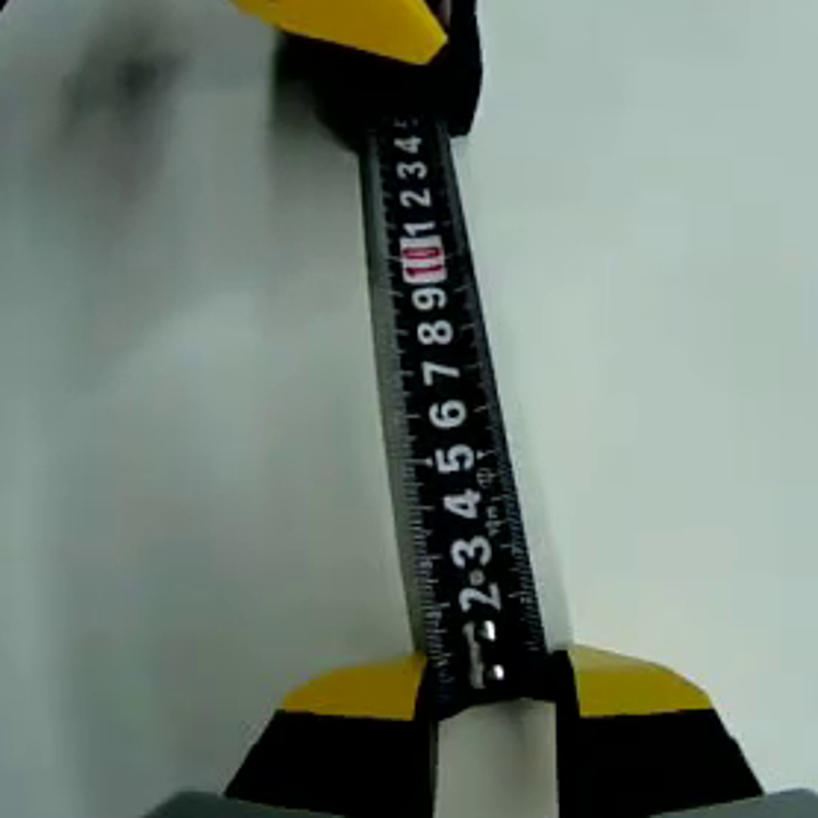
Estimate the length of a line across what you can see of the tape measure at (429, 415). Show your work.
Real span: about 2.4 cm
Endpoints: (386, 424), (499, 402)
Span in the image = sqrt((499 - 386)^2 + (424 - 402)^2) = 115 px
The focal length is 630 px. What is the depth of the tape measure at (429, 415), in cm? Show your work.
Distance = focal length * real span / span in the image = 630 * 2.4 / 115 = 13.1 cm
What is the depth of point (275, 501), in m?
0.140
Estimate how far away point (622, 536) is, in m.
0.137
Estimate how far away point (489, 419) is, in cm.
13.1
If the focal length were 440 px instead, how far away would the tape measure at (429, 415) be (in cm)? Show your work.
Distance = focal length * real span / span in the image = 440 * 2.4 / 115 = 9.2 cm
